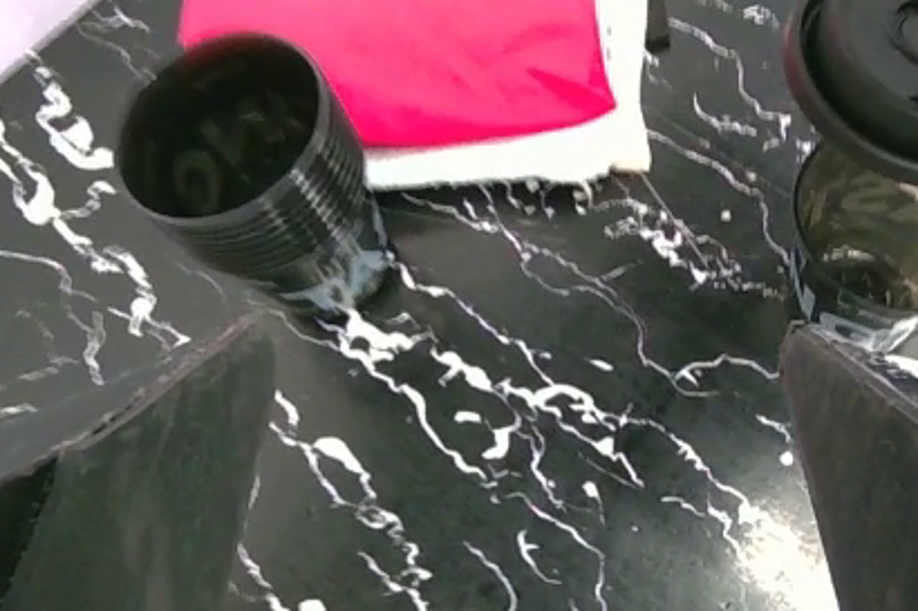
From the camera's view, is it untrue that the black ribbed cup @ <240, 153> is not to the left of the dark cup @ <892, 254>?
yes

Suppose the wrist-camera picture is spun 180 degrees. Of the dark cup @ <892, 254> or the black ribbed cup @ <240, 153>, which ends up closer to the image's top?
the dark cup

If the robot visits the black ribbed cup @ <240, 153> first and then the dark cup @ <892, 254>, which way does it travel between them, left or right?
right

